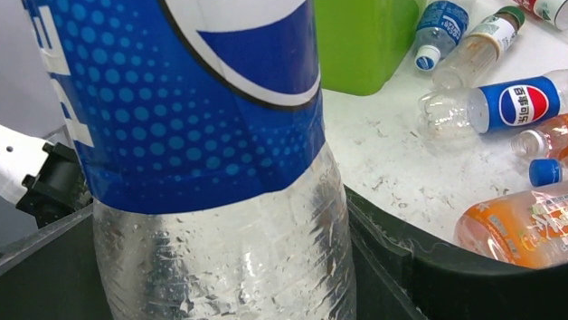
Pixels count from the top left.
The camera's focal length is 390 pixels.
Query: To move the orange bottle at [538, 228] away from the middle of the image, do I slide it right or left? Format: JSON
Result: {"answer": "right"}
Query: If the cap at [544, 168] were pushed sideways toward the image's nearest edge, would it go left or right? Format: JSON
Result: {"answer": "right"}
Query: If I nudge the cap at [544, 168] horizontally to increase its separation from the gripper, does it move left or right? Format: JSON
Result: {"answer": "right"}
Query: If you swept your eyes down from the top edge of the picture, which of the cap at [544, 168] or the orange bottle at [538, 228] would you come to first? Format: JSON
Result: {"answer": "the cap"}
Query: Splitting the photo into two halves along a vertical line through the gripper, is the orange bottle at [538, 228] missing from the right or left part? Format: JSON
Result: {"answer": "left"}
